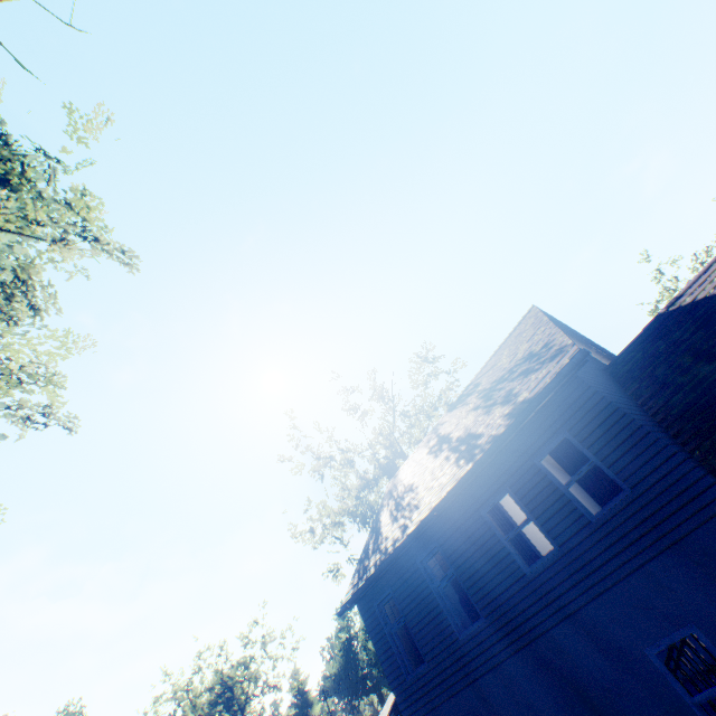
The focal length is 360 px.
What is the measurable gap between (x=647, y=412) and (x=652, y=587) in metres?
4.12

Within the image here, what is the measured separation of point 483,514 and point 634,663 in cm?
358

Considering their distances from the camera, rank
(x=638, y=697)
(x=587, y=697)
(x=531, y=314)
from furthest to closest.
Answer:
(x=531, y=314) > (x=587, y=697) > (x=638, y=697)

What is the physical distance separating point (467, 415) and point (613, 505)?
5.87 m

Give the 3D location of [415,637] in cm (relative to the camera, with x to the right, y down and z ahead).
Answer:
(164, 794, 1019)

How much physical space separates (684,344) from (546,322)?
3267mm

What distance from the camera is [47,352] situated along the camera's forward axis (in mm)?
7012

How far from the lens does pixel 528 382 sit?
9.35 m

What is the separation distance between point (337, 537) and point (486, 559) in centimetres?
2262

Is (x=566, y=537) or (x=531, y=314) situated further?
(x=531, y=314)

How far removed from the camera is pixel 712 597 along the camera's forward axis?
19.7 feet

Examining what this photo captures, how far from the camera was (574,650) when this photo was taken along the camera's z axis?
734 centimetres

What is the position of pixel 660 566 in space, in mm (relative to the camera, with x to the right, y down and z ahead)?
(5528, 3811, 6539)

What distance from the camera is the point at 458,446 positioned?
37.6ft

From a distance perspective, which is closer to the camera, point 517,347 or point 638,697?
point 638,697

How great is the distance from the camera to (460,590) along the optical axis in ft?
32.0

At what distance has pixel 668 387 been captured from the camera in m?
8.80

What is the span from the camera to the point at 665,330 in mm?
10336

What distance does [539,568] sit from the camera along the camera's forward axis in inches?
316

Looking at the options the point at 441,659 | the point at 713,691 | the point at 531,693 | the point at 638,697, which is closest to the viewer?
the point at 713,691

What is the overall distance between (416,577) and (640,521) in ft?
20.0

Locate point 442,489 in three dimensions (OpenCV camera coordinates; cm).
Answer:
(242, 377, 1026)

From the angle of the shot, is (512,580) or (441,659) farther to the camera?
(441,659)
